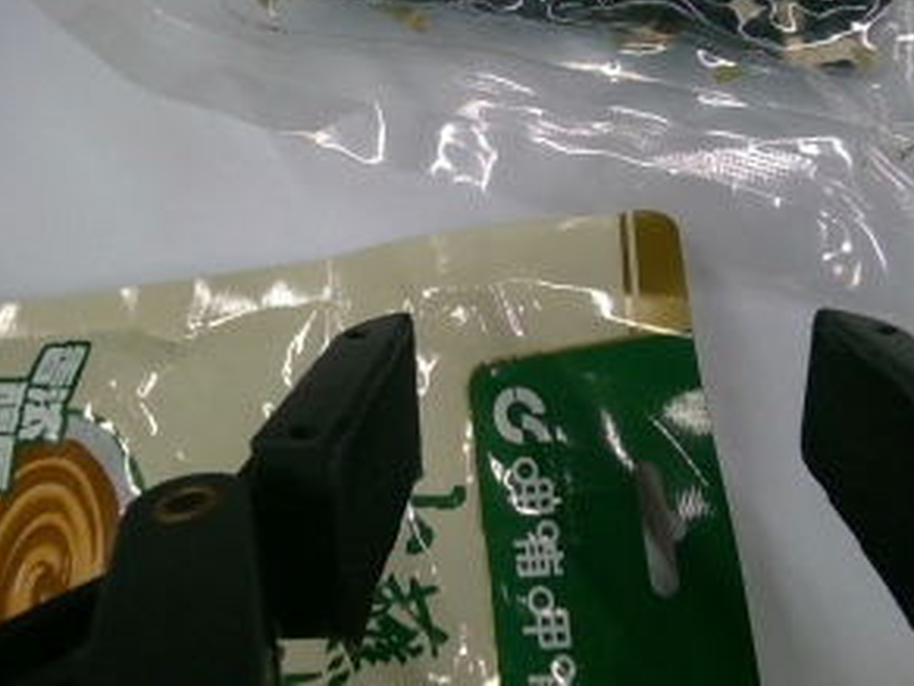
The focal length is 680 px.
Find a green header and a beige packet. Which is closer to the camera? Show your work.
Green header: at (596, 530), depth ≈ 12.8 cm
Beige packet: at (205, 389), depth ≈ 14.9 cm
Compare the depths: 12.8 < 14.9
Closer: green header
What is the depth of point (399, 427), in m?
0.089
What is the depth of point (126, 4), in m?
0.182
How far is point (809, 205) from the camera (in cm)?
15.0
